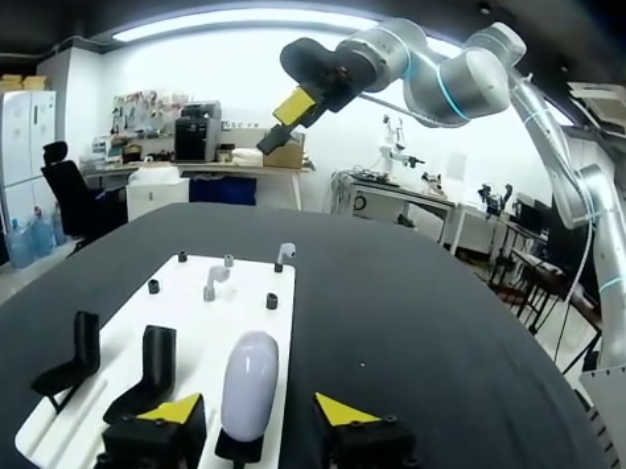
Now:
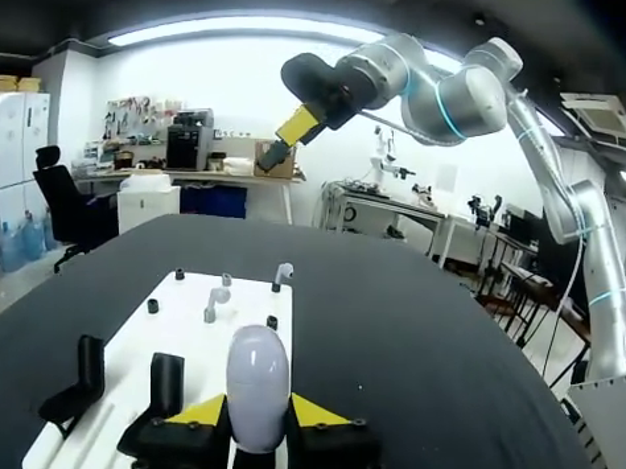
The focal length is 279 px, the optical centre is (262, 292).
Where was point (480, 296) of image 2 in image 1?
[491, 285]
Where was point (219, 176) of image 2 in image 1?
[228, 167]
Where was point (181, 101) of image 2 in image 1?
[188, 94]
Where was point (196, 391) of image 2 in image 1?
[191, 367]
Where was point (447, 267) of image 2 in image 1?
[458, 256]
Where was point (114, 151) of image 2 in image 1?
[122, 145]
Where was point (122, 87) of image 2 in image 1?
[128, 83]
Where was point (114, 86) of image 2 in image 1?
[120, 82]
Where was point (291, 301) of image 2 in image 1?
[293, 281]
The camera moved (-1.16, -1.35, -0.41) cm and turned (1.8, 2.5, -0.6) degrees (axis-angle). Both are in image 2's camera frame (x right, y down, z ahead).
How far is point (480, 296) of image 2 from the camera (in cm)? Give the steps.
Same point in image 1: (491, 285)
Lens distortion: too large to triangulate
Depth by eye ~ 215.5 cm
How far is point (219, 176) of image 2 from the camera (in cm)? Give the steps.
Same point in image 1: (228, 167)
Lens distortion: too large to triangulate
Depth by eye ~ 237.0 cm
